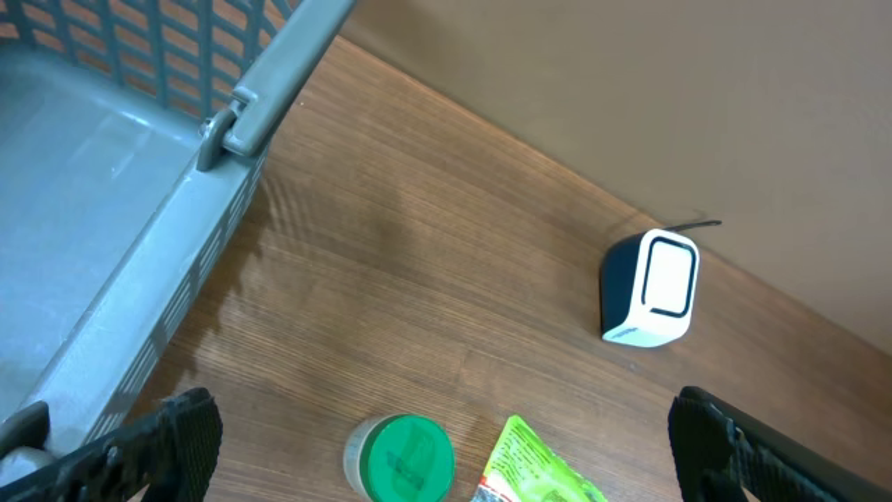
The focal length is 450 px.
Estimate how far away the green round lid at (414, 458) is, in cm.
32.9
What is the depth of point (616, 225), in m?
0.60
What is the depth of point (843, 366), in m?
0.69
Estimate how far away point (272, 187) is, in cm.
43.3
